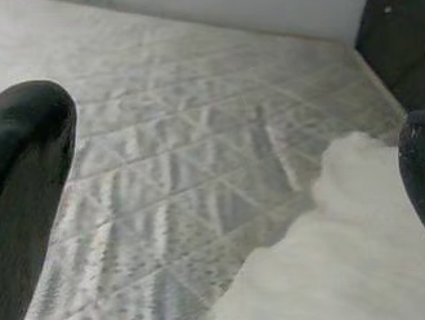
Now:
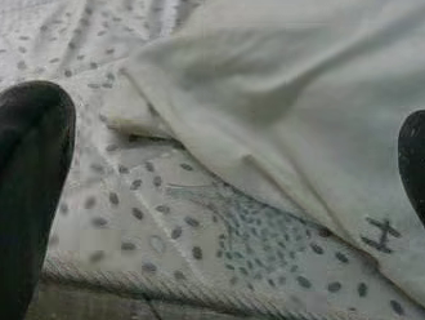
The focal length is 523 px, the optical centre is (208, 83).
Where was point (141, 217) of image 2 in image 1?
out of view
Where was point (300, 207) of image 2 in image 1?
out of view
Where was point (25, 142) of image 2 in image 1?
on the gripper
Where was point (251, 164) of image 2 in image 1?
out of view
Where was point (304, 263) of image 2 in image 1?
out of view
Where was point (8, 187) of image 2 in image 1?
on the gripper
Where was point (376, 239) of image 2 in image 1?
out of view
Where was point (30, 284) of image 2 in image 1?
on the gripper
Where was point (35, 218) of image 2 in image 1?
on the gripper
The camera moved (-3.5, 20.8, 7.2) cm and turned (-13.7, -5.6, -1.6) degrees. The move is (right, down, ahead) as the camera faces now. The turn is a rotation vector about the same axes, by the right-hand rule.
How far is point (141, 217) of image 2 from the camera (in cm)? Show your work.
Same point in image 1: out of view, so can't triangulate
Depth ≈ 31.2 cm
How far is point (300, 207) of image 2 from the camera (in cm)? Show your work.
Same point in image 1: out of view, so can't triangulate
Depth ≈ 32.4 cm
